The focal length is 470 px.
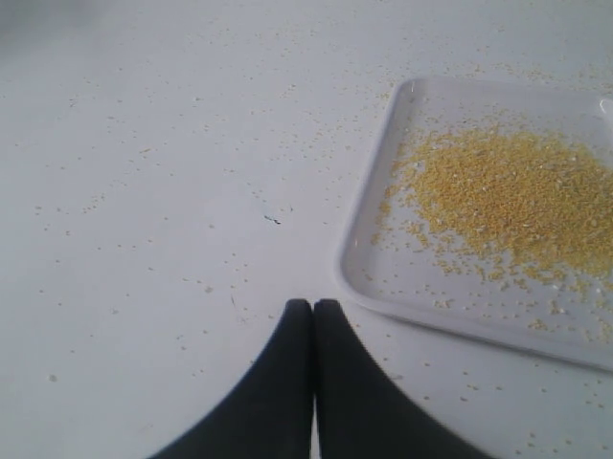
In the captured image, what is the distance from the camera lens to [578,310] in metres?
0.263

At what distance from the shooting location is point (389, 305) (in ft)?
0.875

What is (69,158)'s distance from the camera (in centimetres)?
38.6

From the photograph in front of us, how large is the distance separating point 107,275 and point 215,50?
31.0cm

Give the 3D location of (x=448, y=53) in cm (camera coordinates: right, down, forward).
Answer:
(14.8, -16.0, 49.0)

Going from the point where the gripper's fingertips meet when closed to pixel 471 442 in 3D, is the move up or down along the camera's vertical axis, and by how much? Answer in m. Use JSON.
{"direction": "down", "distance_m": 0.076}

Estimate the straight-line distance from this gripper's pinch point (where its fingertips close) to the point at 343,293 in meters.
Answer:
0.160

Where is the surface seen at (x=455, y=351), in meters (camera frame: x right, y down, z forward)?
(0.080, 0.076, 0.251)

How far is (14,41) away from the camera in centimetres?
55.4

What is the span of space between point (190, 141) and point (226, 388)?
8.77 inches

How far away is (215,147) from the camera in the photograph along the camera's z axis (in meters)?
0.389

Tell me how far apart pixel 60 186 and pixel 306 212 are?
19.0cm

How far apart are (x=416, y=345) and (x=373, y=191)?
12.1 cm

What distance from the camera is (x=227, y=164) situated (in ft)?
1.223

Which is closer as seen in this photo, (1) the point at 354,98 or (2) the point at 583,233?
(2) the point at 583,233

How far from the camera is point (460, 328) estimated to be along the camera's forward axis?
256 mm

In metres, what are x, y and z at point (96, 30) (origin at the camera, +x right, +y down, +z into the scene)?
(-0.249, -0.213, 0.568)

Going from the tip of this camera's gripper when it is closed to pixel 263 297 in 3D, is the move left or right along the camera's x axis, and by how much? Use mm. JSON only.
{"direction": "left", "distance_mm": 26}

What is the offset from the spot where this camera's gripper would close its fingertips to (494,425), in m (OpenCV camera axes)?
(0.088, 0.070, 0.105)

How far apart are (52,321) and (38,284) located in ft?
0.107

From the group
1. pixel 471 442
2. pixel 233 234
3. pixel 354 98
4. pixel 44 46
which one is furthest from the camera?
pixel 44 46

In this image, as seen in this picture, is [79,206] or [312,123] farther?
[312,123]

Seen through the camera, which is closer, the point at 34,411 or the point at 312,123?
the point at 34,411

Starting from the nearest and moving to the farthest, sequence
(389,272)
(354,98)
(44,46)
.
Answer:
(389,272) < (354,98) < (44,46)

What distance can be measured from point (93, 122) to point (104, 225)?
140mm

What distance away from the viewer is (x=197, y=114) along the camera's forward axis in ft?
1.406

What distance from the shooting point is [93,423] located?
233 millimetres
